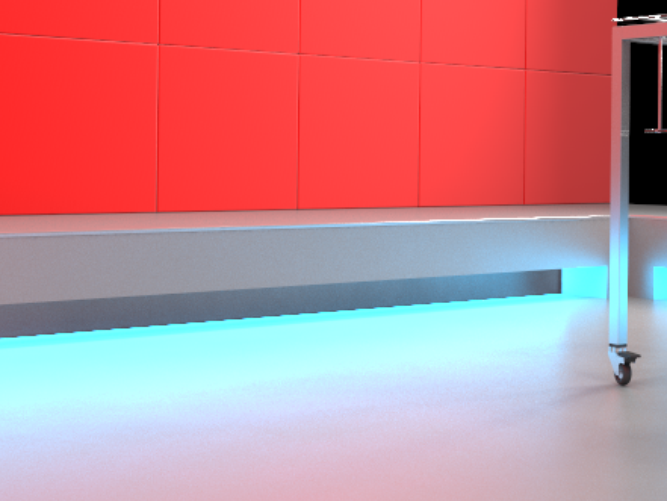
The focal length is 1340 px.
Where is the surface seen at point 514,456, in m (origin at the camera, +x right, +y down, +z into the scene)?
(0.26, 0.29, 1.92)

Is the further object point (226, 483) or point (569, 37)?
point (569, 37)

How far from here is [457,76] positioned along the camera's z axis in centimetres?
469

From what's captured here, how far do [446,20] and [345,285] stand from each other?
1338 millimetres

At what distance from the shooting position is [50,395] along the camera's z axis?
7.94 feet

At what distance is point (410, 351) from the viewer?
294 centimetres

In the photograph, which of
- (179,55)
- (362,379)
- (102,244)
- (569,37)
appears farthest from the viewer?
(569,37)

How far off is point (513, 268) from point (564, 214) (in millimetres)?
444

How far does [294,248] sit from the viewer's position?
337 cm

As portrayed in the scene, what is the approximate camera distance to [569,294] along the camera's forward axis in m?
4.17

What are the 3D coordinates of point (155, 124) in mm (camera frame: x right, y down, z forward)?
(-527, -374, 4018)

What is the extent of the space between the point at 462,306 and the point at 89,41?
4.29ft

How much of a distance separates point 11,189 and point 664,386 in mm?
2025

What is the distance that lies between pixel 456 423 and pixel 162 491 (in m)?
0.59

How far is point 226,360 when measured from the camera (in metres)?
2.82

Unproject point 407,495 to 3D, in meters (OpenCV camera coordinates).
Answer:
(0.09, 0.31, 1.71)

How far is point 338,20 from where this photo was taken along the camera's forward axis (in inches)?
172

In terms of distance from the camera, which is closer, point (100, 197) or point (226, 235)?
point (226, 235)

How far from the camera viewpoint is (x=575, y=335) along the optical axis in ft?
10.5

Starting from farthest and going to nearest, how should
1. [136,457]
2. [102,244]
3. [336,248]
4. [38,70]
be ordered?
[38,70]
[336,248]
[102,244]
[136,457]

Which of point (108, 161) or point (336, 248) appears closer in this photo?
point (336, 248)

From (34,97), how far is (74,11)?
0.28 metres

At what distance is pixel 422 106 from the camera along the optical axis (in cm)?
460
